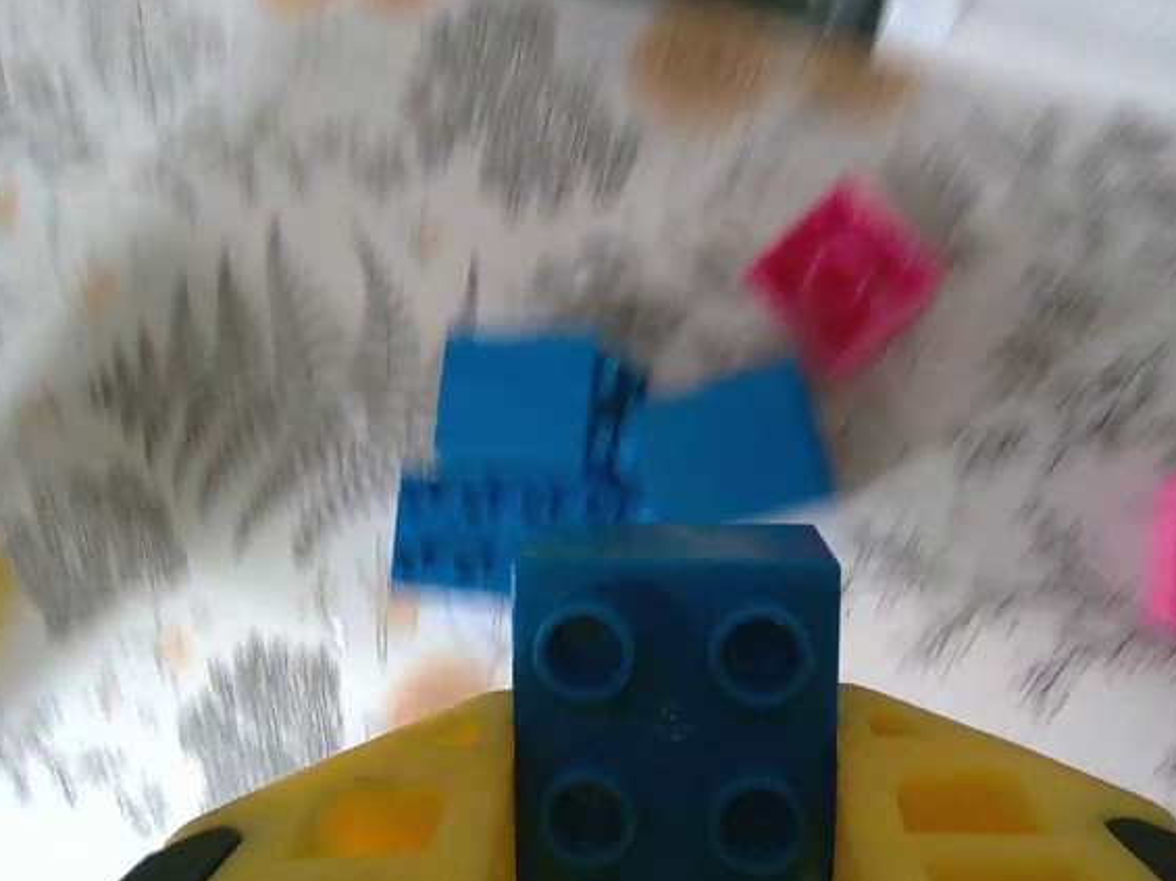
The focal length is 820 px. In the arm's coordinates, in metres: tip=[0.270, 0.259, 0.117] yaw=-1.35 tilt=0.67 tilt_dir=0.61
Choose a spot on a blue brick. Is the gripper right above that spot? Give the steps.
Blue brick: at (679, 644)
Where the gripper would land: (670, 734)
Gap right in the image ≈ 0.008 m
Gap up in the image ≈ 0.012 m
Image right, in the arm's axes = (cos(yaw), sin(yaw)) = (cos(-1.35), sin(-1.35)) = (0.219, -0.976)
Image up, in the arm's axes = (-sin(yaw), cos(yaw)) = (0.976, 0.219)
Move = gap right × image right + gap up × image up = 0.008 × (0.219, -0.976) + 0.012 × (0.976, 0.219) = (0.013, -0.005) m
Goal = tip + move = (0.270, 0.259) + (0.013, -0.005) = (0.283, 0.254) m
Distance to move = √(0.013² + (-0.005)²) = 0.014 m
Lined up (within 0.02 m)? 0.014 < 0.02, so yes
